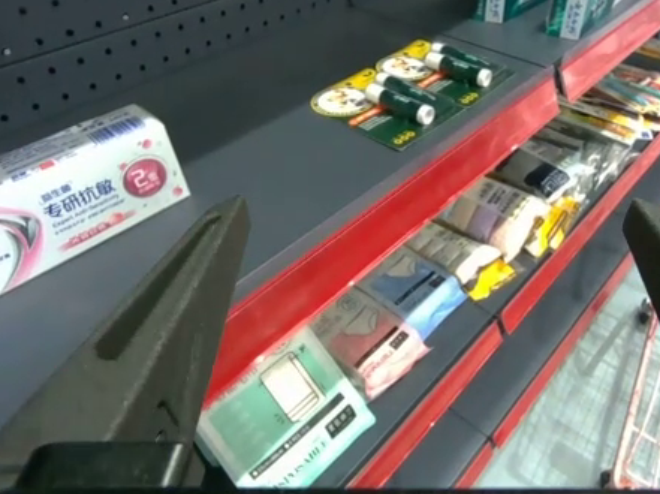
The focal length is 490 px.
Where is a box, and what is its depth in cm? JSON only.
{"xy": [30, 207], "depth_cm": 28.2}
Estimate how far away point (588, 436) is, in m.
1.146
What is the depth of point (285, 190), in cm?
35.1
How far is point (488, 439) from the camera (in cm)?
103.0
